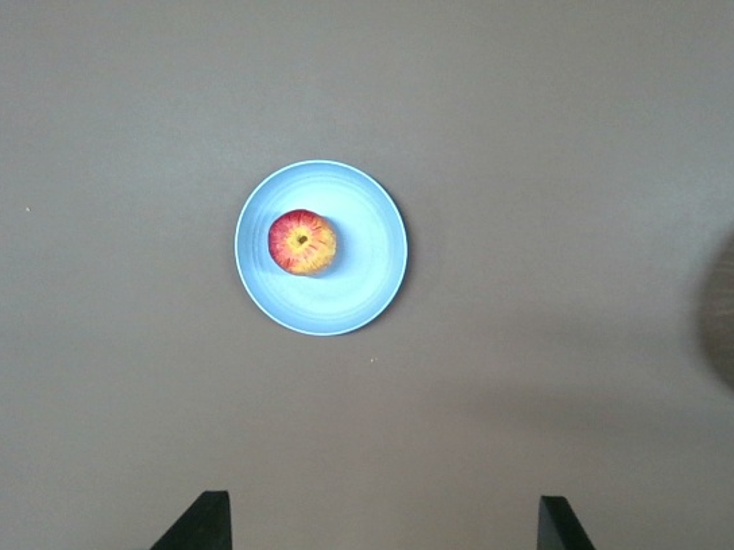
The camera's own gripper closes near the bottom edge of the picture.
[INFO] the apple near (302, 241) lateral displacement from the fingertips (cm; count right as positive): -11.5
[INFO] vertical error from the tool axis to the apple near (302, 241), wrist view (cm; positive means down): -12.1
